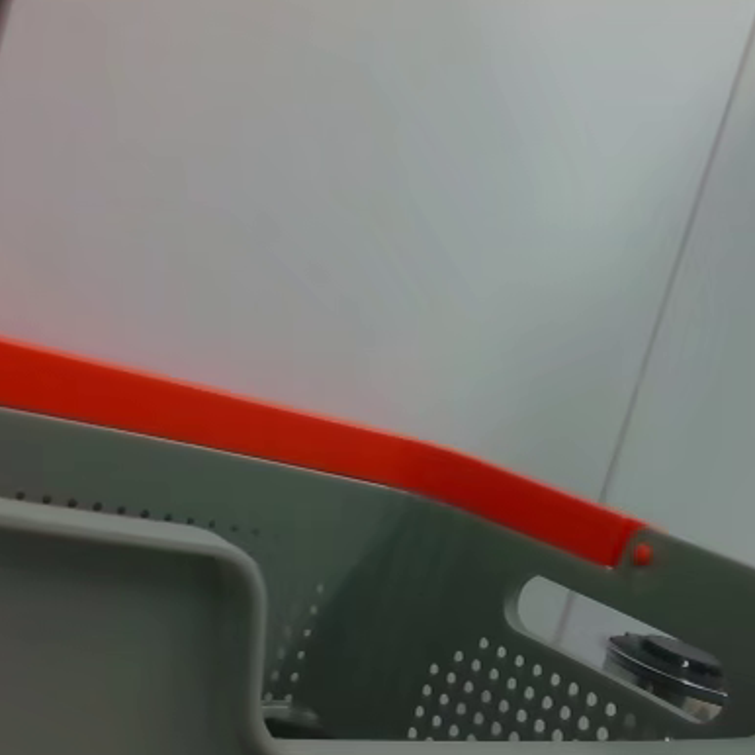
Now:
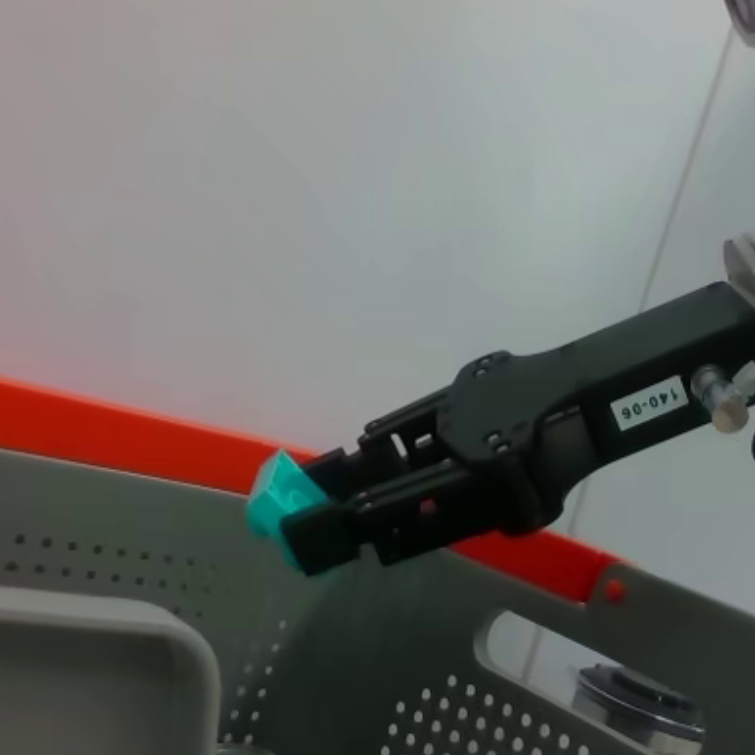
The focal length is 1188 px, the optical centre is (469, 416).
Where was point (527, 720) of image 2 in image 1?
[556, 680]
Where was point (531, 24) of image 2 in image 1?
[558, 5]
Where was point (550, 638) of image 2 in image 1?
[580, 604]
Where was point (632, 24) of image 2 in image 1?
[659, 3]
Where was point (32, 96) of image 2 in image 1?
[79, 79]
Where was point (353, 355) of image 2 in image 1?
[386, 329]
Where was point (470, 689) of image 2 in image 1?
[501, 651]
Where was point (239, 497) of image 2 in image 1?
[278, 465]
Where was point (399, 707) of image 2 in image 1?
[433, 668]
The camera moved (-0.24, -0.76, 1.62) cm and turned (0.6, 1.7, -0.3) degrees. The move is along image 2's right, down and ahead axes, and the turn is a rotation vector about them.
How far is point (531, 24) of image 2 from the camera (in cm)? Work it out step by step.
Match in image 1: (558, 5)
Lens distortion: small
Without the rotation = (558, 5) rotated by (-0.6, -1.7, 0.3) degrees = (524, 20)
Disparity in x = 524 - 531 = -7 px, too small to triangulate
Depth by eye: about 56.9 cm
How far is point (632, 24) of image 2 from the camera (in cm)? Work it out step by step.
Match in image 1: (659, 3)
Lens distortion: small
Without the rotation = (659, 3) rotated by (-0.6, -1.7, 0.3) degrees = (625, 20)
Disparity in x = 625 - 632 = -7 px, too small to triangulate
Depth by eye: about 62.3 cm
